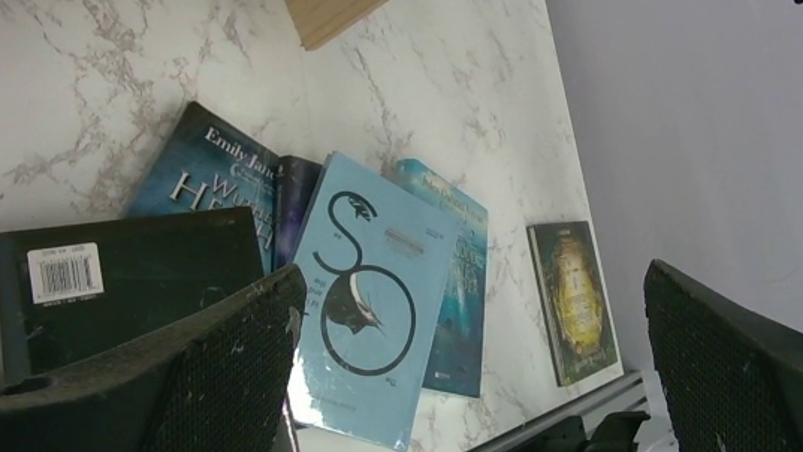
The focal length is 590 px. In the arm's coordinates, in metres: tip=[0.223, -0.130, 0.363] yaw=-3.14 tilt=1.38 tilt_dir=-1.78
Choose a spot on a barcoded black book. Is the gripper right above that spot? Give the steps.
Barcoded black book: at (78, 291)
Where the gripper would land: (63, 378)
Offset right in the image ~ -0.015 m (measured parallel to the ground, though from here the point appears right of the landing spot)
Offset up in the image ~ 0.046 m
Image right, in the arm's axes = (cos(yaw), sin(yaw)) = (cos(-3.14), sin(-3.14)) = (-1.000, -0.002)
Image up, in the arm's axes = (-sin(yaw), cos(yaw)) = (0.002, -1.000)
Move = offset right * image right + offset up * image up = -0.015 * (-1.000, -0.002) + 0.046 * (0.002, -1.000) = (0.015, -0.046) m
Target = tip + move = (0.223, -0.130) + (0.015, -0.046) = (0.238, -0.176) m
Length of the move = sqrt(0.015**2 + (-0.046)**2) = 0.048 m
Lined up (within 0.02 m)? 0.048 >= 0.02, so no
